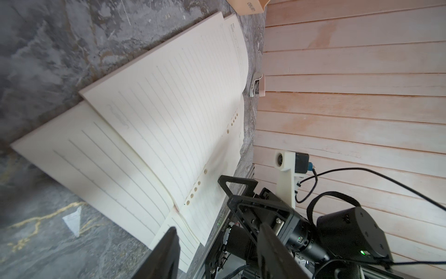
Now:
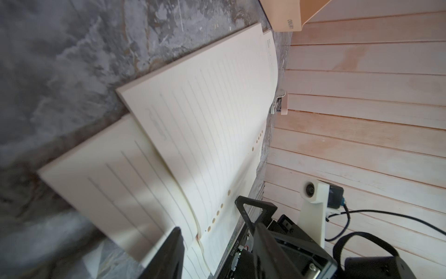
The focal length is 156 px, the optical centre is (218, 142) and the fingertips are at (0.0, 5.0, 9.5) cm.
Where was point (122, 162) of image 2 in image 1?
[83, 139]
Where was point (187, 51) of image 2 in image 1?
[138, 42]
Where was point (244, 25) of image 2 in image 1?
[201, 12]
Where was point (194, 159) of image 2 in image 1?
[158, 142]
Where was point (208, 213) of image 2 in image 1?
[180, 187]
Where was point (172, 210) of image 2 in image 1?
[143, 184]
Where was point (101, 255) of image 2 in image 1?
[81, 217]
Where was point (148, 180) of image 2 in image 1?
[112, 156]
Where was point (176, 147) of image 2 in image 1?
[139, 133]
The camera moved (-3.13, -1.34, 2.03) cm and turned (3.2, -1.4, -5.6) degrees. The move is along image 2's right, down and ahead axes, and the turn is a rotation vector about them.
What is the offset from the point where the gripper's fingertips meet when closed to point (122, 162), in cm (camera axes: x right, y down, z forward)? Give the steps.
In image 1: (83, 139)
Lens distortion: small
Without the rotation = (83, 139) rotated by (-3.2, 1.4, 5.6) degrees = (90, 135)
Disparity in x = 90 − 122 = -32 px
Pixels from centre = 90 − 218 = -128 px
Depth = (focal length × move right − pixels from centre × move ahead) ÷ disparity = (156 × (-3.13) − (-128) × 2.03) ÷ (-32) = (-488.28 − (-259.84)) ÷ (-32) = -228.44 ÷ (-32) = 7.1 cm
Right of the camera = (x − centre x) × depth ÷ focal length = (122 − 218) × 7.1 ÷ 156 = -4.4 cm
Down from the camera = (y − centre y) × depth ÷ focal length = (162 − 142) × 7.1 ÷ 156 = 0.9 cm
From the fingertips = (right, down, depth) − fingertips = (-4.4, 0.9, 7.1) − (0.0, 5.0, 9.5) = (-4.4, -4.1, -2.4) cm
Between the fingers? no
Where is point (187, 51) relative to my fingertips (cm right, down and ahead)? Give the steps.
In image 1: (138, 42)
Lens distortion: small
Without the rotation = (138, 42) rotated by (-3.2, 1.4, 5.6) degrees = (155, 48)
Disparity in x = 155 − 187 = -32 px
Pixels from centre = 155 − 218 = -63 px
Depth = (focal length × move right − pixels from centre × move ahead) ÷ disparity = (156 × (-3.13) − (-63) × 2.03) ÷ (-32) = (-488.28 − (-127.89)) ÷ (-32) = -360.39 ÷ (-32) = 11.3 cm
Right of the camera ≈ -2.2 cm
Down from the camera ≈ -6.3 cm
From the fingertips = (right, down, depth) − fingertips = (-2.2, -6.3, 11.3) − (0.0, 5.0, 9.5) = (-2.2, -11.3, 1.8) cm
Between the fingers? no
